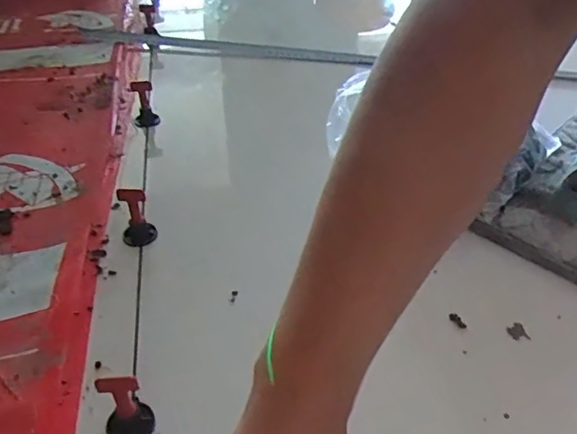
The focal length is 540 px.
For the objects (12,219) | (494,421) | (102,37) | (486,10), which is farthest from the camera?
(102,37)

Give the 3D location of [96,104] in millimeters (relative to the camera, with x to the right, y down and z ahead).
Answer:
(-251, -147, 704)

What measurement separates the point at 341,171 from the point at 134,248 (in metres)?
0.289

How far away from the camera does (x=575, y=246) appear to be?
1.541 ft

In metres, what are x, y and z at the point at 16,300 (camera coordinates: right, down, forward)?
(-0.217, 0.066, 0.432)

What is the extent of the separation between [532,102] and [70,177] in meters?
0.463

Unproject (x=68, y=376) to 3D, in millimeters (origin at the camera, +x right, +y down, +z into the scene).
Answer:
(-154, 111, 379)

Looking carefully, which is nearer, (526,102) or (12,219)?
(526,102)

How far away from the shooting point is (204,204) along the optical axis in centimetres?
78.3

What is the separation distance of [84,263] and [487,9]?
1.233 ft

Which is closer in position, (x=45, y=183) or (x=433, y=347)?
(x=433, y=347)

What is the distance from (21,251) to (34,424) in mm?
188

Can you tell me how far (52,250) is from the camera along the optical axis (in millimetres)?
478

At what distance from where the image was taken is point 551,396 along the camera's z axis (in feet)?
1.220

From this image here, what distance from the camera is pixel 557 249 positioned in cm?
47.0

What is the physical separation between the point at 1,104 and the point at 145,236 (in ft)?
1.083

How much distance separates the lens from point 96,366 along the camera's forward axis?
392 millimetres

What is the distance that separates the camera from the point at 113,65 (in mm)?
796

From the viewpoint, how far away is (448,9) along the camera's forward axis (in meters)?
0.249

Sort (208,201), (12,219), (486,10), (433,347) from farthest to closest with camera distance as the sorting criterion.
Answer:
(208,201)
(12,219)
(433,347)
(486,10)

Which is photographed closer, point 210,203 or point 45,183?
point 45,183

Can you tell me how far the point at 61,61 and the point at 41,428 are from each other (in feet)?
2.005

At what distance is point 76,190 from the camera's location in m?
0.551
